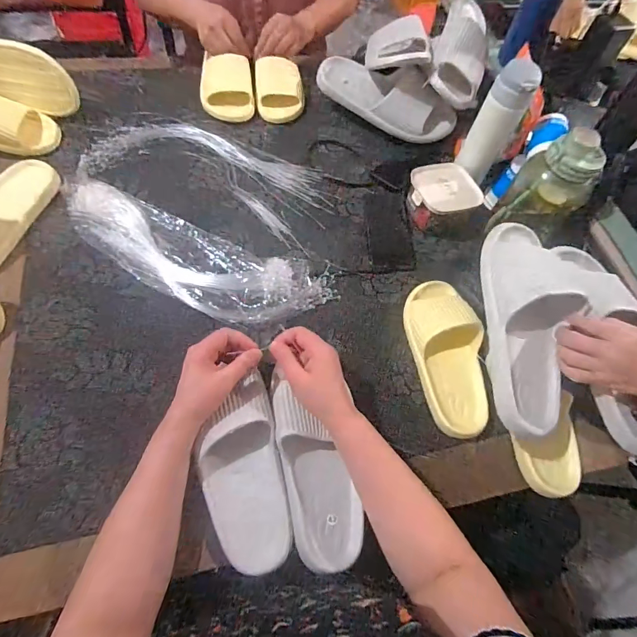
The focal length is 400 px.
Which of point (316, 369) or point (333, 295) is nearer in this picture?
point (316, 369)

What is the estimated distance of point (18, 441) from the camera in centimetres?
49.0

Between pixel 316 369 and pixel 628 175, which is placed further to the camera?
pixel 628 175

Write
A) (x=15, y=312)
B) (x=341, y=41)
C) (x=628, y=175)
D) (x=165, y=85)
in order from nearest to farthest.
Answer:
(x=15, y=312)
(x=628, y=175)
(x=165, y=85)
(x=341, y=41)

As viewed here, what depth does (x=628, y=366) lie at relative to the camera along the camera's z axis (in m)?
0.45

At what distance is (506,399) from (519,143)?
19.25 inches

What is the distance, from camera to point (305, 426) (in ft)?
1.59

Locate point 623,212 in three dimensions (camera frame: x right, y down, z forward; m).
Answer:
(0.491, -0.170, 0.642)

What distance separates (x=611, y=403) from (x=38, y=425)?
0.71m

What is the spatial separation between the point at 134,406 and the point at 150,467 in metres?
0.13

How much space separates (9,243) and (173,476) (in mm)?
447

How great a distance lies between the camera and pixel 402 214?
2.380 feet

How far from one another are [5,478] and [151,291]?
0.28m

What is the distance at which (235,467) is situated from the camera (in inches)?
19.27

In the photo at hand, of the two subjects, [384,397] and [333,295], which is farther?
[333,295]

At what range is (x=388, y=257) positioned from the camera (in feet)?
2.23

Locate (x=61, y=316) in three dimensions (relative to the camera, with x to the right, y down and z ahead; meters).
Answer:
(-0.369, -0.003, 0.574)

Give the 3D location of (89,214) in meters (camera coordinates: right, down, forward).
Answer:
(-0.365, -0.165, 0.637)

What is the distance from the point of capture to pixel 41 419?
19.86 inches

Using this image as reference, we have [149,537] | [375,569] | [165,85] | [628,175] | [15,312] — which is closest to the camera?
[149,537]

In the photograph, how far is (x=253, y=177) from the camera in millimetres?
730

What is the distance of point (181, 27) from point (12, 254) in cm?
62.9

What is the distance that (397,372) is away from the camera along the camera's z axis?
1.922 ft
